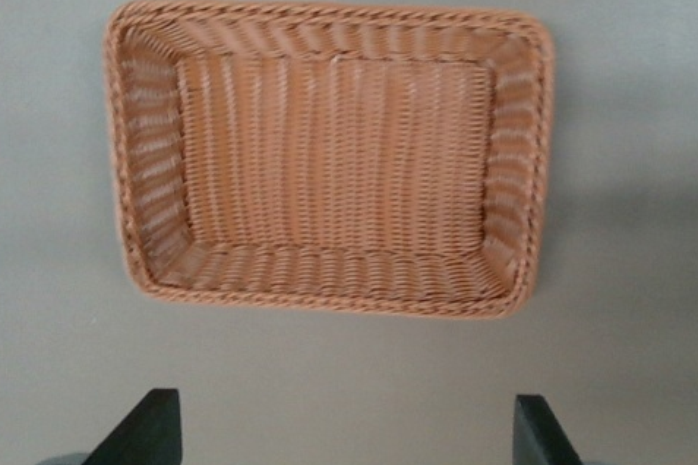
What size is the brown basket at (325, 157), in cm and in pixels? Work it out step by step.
True size ≈ 34.2 cm
Edges: (115, 150), (546, 166)
Size in the image = √((546 - 115)² + (166 - 150)²) = 431 px
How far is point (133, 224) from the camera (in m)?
0.469
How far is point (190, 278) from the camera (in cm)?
49.4
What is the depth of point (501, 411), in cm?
56.5
